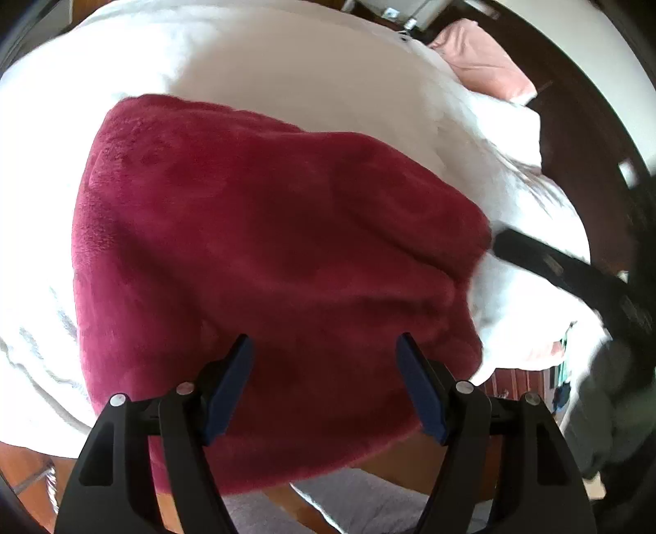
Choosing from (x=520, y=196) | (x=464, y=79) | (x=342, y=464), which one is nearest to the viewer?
(x=342, y=464)

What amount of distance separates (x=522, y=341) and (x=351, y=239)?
0.540 meters

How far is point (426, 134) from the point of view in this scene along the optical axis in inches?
15.09

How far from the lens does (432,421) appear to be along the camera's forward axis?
0.228 feet

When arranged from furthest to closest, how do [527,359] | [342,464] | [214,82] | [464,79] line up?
[464,79] → [527,359] → [214,82] → [342,464]

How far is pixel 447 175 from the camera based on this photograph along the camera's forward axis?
0.376 meters

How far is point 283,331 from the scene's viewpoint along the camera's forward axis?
13.8cm

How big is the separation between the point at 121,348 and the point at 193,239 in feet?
0.221

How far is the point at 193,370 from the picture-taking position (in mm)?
102

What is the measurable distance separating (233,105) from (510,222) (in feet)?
1.507

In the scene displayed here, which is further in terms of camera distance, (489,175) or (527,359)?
(527,359)

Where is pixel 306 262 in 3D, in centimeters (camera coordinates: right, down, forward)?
(-1.2, -0.3, 13.8)

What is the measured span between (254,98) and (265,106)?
0.019 meters

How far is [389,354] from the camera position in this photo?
14.2 cm

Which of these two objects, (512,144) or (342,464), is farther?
(512,144)

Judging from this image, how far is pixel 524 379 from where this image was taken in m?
0.643

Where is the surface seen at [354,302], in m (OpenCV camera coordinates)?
(0.015, 0.020, 0.144)

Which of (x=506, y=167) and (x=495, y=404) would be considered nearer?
(x=495, y=404)

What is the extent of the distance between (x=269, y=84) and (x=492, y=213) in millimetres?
394

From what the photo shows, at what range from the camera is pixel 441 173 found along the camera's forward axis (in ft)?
1.215

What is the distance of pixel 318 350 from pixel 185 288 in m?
0.080

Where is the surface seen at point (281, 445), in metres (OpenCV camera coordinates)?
(-0.023, 0.090, 0.104)

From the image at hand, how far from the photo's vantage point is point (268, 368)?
0.414 feet
